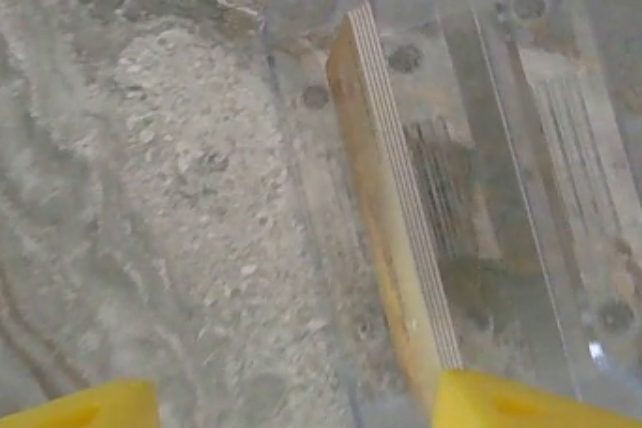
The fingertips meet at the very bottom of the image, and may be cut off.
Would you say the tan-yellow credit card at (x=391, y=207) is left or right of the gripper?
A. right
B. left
A
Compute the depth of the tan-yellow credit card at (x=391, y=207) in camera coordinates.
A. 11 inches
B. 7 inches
B
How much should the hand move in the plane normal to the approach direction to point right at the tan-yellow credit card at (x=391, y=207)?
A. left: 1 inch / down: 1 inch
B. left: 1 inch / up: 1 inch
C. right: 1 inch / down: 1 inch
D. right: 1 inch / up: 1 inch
C
